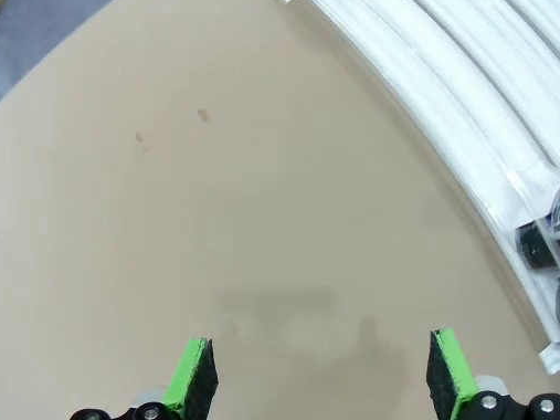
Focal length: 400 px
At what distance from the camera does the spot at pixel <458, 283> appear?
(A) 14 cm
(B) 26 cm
B
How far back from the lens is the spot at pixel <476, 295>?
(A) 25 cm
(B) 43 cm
A
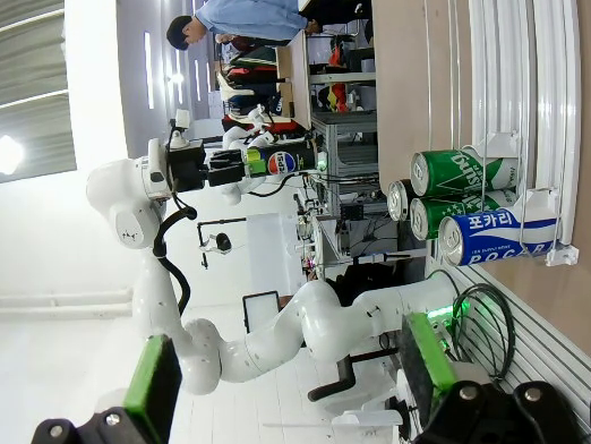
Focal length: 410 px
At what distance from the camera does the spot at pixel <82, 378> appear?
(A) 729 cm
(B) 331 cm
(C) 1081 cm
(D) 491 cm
B
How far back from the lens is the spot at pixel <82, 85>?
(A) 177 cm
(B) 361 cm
B
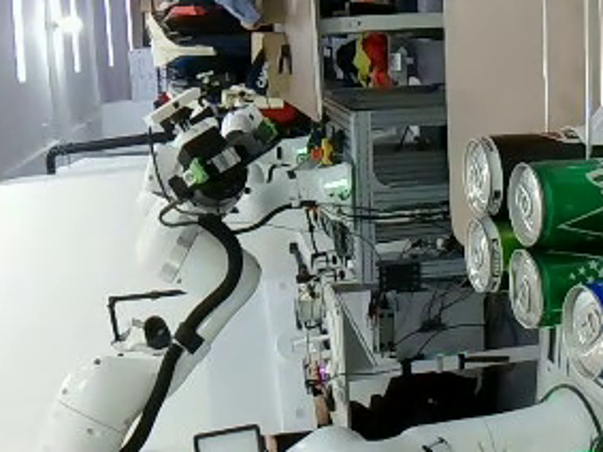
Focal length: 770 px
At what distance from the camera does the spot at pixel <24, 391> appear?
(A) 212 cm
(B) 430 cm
B
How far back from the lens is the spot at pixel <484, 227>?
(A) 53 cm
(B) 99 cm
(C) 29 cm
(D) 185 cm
A
